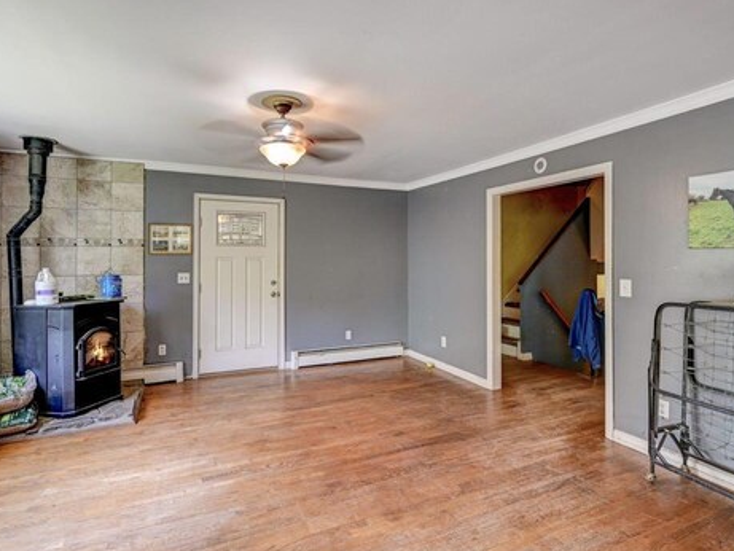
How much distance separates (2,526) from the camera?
211 cm

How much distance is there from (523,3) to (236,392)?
154 inches

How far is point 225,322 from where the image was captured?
4838 millimetres

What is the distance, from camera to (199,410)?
3.71m

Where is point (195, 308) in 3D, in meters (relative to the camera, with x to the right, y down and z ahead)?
(-1.91, 0.36, 4.67)

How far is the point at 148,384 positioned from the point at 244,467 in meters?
2.34

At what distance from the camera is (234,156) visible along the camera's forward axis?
13.7 feet

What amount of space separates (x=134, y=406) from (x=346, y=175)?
3.27 meters

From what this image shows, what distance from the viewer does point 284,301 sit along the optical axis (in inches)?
200

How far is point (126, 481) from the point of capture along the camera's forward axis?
252 centimetres

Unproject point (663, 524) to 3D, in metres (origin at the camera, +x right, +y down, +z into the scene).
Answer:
(1.49, 1.26, 2.11)

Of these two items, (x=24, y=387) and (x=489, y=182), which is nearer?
(x=24, y=387)

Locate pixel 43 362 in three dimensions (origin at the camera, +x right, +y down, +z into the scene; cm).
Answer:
(-263, 70, 343)

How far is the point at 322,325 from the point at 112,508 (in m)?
3.19

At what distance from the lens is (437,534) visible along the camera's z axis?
2.04 m

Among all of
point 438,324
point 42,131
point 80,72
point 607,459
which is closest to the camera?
point 80,72

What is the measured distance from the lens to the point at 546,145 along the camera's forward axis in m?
3.55

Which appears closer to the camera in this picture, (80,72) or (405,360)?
(80,72)

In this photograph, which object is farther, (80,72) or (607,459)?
(607,459)

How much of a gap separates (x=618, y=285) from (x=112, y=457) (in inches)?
147

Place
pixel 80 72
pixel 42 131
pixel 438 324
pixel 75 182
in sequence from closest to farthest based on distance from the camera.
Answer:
pixel 80 72, pixel 42 131, pixel 75 182, pixel 438 324

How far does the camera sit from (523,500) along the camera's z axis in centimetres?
231

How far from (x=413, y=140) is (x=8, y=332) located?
4.13m
